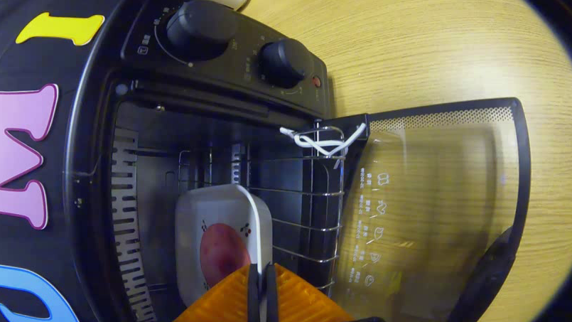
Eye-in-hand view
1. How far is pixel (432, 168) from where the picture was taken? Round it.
15cm
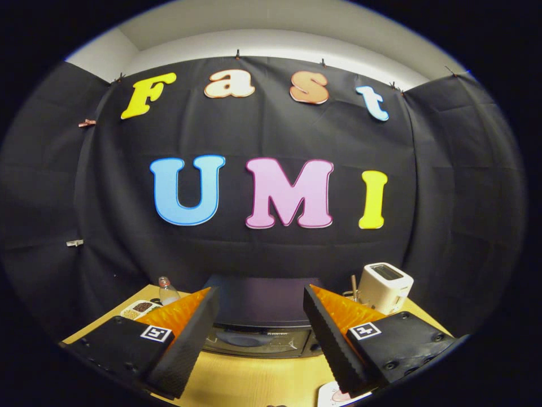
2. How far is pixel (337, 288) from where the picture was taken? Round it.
76cm
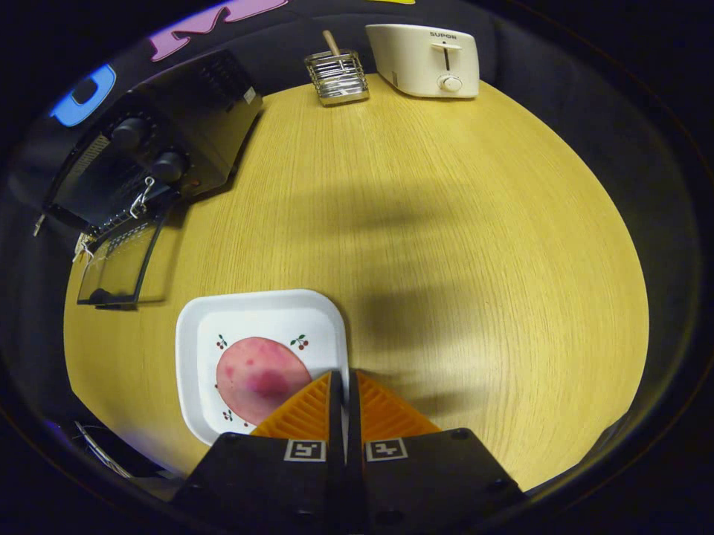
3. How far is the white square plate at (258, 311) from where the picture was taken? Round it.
18cm
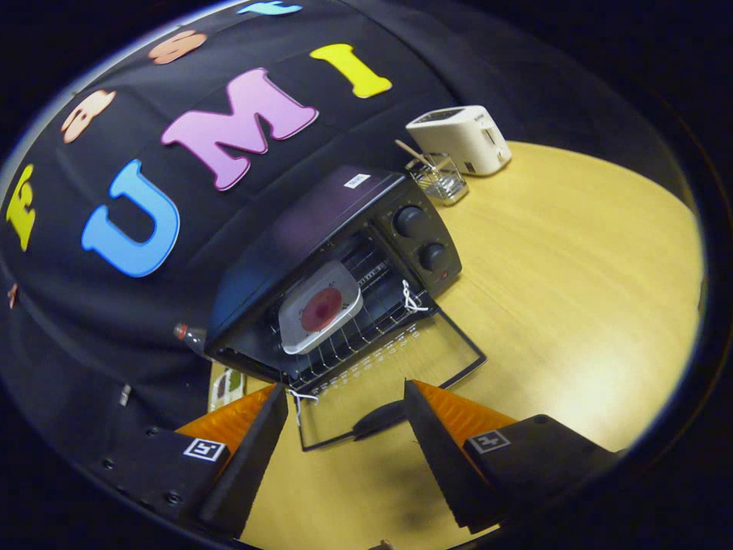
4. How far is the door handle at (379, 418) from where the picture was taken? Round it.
24cm
